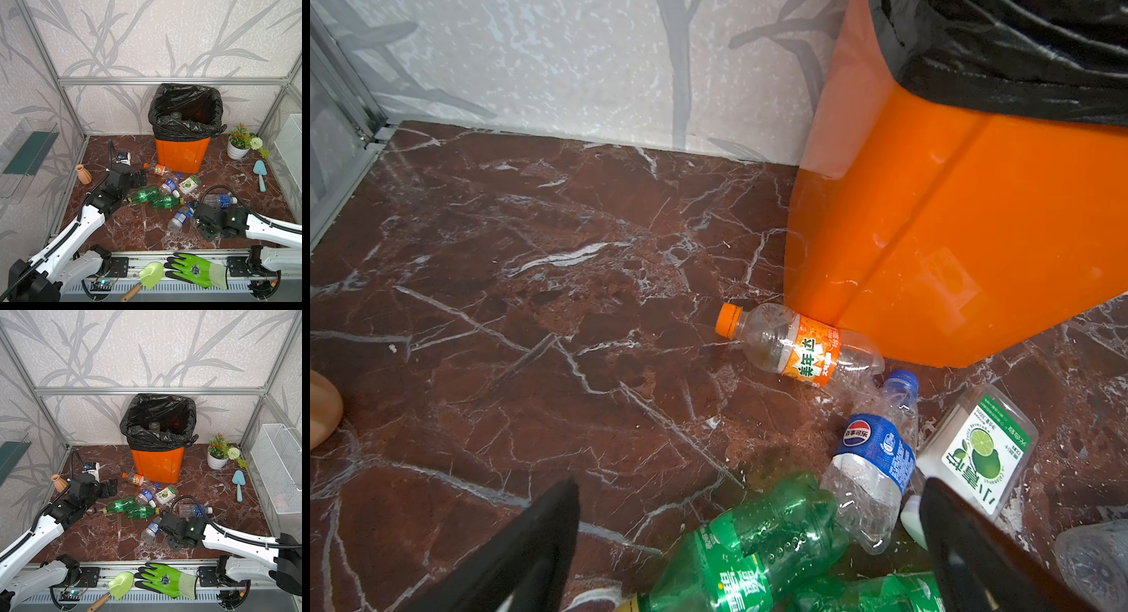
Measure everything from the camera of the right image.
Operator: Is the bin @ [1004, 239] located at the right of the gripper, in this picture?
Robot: yes
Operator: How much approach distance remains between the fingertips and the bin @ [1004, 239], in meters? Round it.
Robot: around 0.15 m
